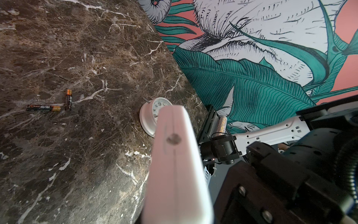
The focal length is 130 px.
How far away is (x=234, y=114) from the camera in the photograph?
71.4 centimetres

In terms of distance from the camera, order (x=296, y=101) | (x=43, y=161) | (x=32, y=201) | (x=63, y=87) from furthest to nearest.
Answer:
(x=296, y=101)
(x=63, y=87)
(x=43, y=161)
(x=32, y=201)

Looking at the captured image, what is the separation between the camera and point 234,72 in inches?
23.86

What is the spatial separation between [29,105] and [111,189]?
256 mm

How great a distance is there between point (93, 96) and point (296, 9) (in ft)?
2.261

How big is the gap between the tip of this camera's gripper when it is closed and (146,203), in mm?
41

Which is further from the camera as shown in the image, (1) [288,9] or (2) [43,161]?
(1) [288,9]

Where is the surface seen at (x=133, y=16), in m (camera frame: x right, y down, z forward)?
(-0.171, -0.350, 0.516)

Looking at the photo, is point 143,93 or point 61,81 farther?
point 143,93

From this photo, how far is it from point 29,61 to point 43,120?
0.379ft

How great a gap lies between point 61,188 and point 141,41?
472mm

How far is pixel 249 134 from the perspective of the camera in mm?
400

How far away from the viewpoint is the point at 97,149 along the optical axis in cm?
27.4

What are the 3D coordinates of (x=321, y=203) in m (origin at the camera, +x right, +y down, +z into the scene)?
(0.093, 0.056, 0.080)

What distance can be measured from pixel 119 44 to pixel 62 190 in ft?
1.268

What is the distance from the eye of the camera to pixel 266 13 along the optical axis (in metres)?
0.465

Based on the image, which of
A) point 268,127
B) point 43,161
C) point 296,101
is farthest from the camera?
point 296,101

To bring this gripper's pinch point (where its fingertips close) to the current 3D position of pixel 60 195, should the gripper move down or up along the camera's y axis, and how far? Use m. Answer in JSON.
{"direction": "down", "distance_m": 0.089}

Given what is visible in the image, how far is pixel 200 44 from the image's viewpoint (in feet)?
2.022

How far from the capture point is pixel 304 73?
49.9 cm

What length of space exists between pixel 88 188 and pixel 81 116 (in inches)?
5.34

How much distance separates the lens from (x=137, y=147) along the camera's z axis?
0.337 meters

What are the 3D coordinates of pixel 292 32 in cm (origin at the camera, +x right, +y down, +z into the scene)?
(42.9, -25.8, 45.9)

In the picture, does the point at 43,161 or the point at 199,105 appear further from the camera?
the point at 199,105

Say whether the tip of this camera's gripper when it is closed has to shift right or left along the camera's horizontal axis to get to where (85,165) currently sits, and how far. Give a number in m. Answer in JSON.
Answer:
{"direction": "left", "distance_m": 0.178}

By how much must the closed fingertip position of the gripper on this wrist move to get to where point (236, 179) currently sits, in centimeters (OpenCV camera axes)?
(5.6, 0.8, 1.8)

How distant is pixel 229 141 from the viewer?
41.0 cm
